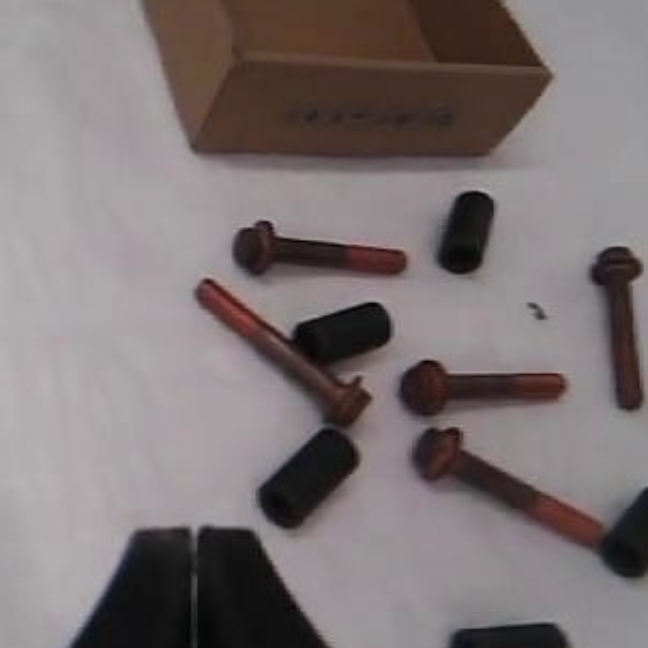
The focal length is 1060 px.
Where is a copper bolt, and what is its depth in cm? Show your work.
Pixel: (340, 398)
Endpoints: (197, 302), (361, 412)
Size in pixels = sqrt((361 - 197)**2 + (412 - 302)**2) = 197 px
Physical size ~ 6.7 cm
Distance from the camera = focal length * physical size / size in pixels = 1060 * 6.7 / 197 = 36.1 cm
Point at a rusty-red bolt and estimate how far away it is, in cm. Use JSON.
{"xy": [425, 387], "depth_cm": 36.8}
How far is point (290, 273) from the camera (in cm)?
38.7
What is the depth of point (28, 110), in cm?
38.6
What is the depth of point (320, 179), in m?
0.418
